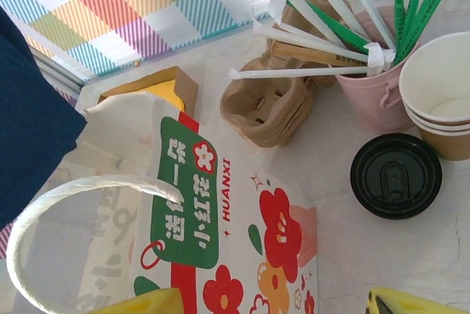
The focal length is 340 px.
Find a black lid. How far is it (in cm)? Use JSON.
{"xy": [396, 173], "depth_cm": 36.3}
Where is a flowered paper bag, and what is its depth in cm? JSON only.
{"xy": [235, 246], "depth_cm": 24.5}
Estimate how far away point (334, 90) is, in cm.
47.9
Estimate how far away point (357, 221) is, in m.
0.393
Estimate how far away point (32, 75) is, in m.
0.179
